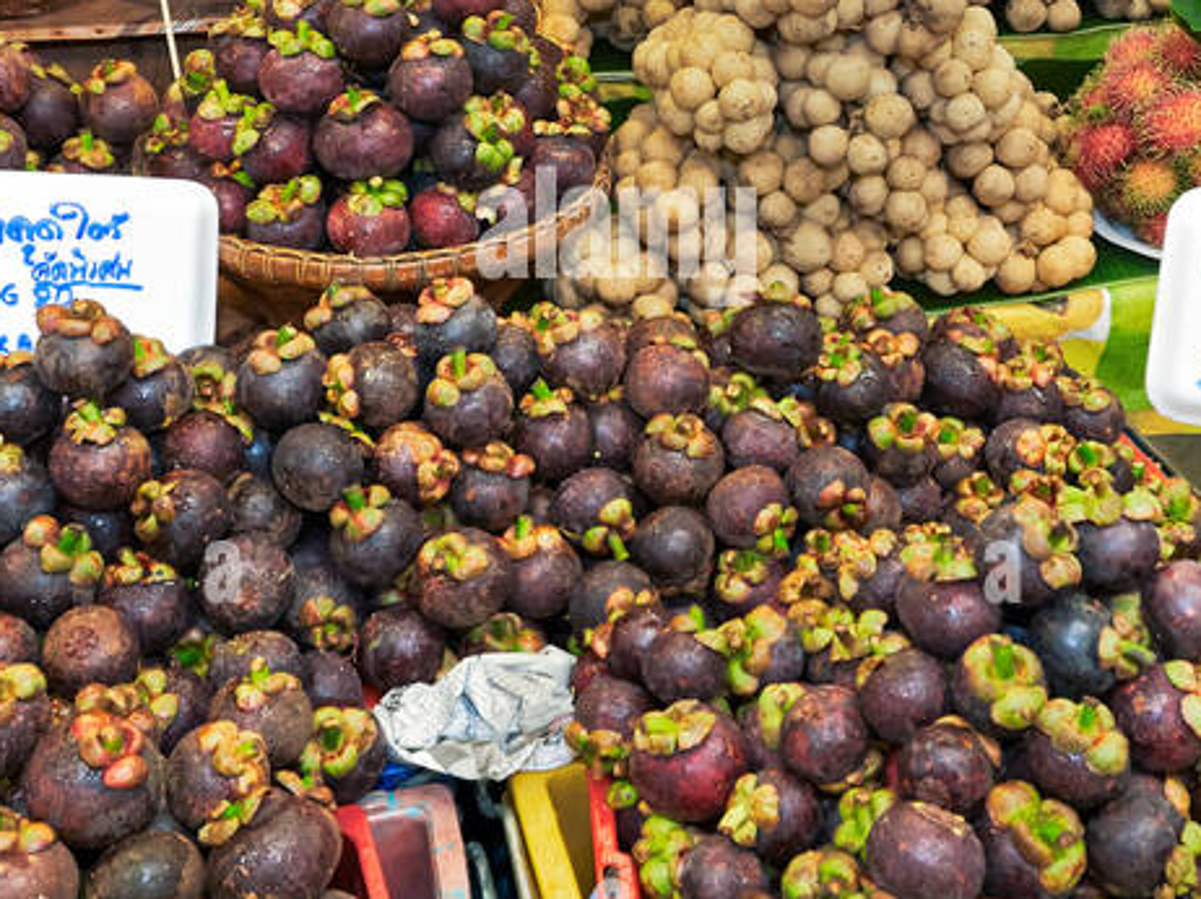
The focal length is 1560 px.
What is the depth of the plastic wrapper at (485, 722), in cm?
137.6
